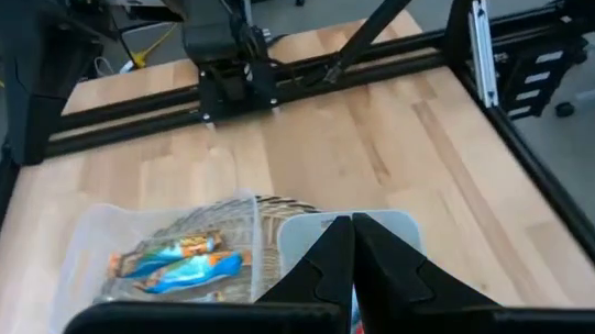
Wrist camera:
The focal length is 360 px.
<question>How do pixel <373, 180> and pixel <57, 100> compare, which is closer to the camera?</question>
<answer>pixel <57, 100></answer>
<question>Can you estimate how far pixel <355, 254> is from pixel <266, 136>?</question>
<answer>~0.488 meters</answer>
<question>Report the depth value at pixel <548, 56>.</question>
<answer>~0.616 meters</answer>
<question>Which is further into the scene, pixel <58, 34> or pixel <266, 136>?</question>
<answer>pixel <266, 136></answer>
